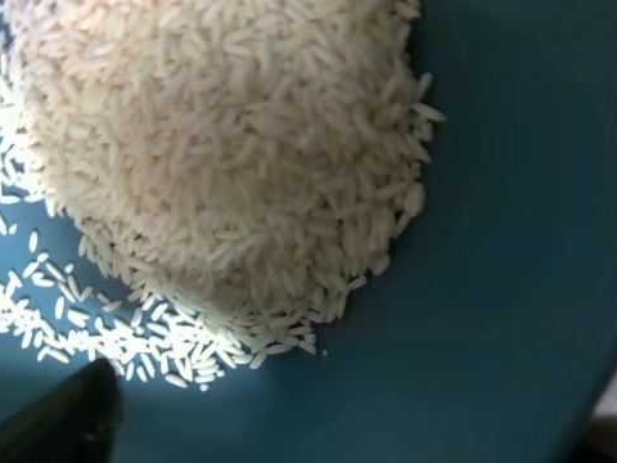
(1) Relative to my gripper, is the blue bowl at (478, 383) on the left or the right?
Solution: right
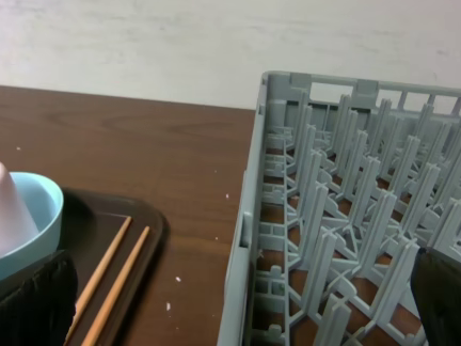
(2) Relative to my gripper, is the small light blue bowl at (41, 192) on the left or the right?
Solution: left
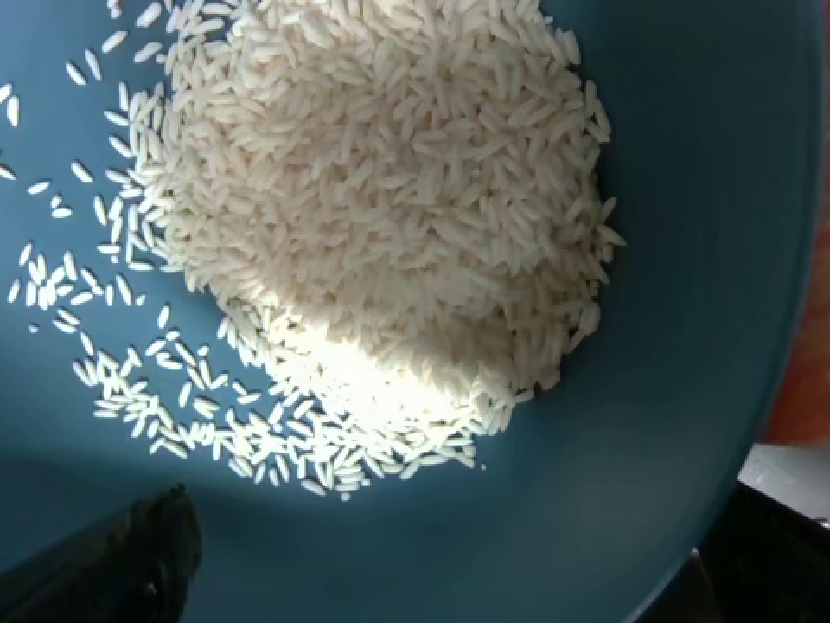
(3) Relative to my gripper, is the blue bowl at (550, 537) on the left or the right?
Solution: right
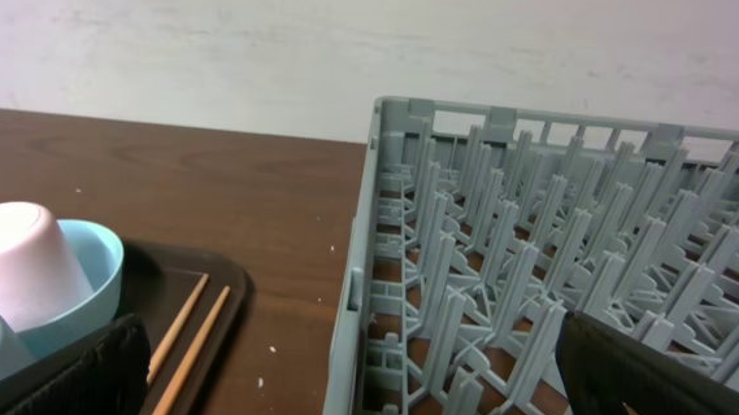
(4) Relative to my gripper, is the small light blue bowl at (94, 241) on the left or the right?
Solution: left
